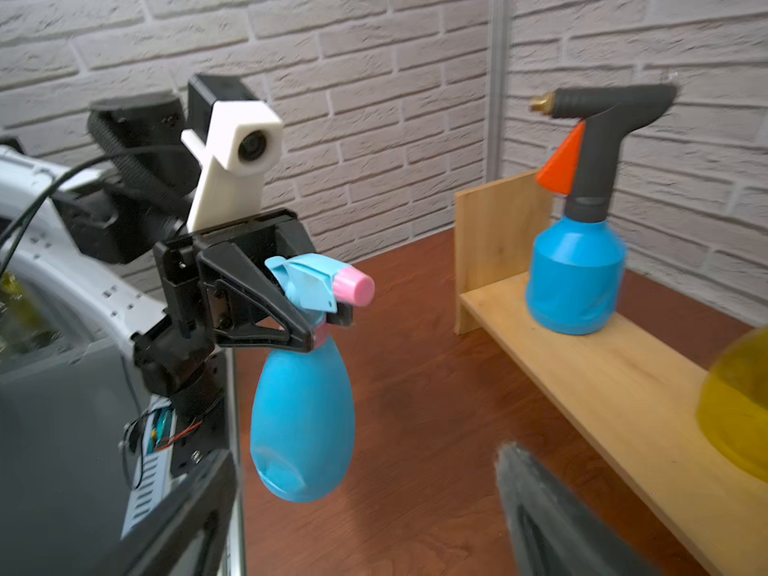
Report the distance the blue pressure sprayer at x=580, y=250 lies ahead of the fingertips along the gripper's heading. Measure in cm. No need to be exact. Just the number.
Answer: 27
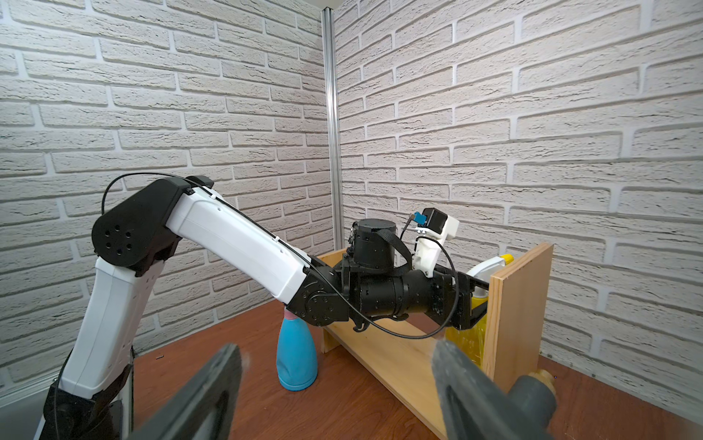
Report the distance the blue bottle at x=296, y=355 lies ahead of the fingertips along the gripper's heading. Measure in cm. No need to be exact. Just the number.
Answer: 26
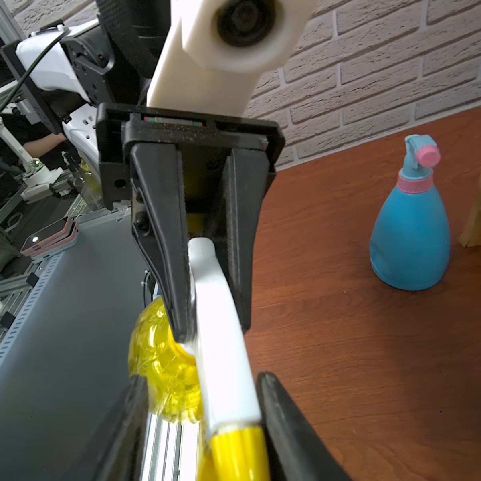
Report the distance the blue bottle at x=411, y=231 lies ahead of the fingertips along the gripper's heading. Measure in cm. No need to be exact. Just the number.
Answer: 22
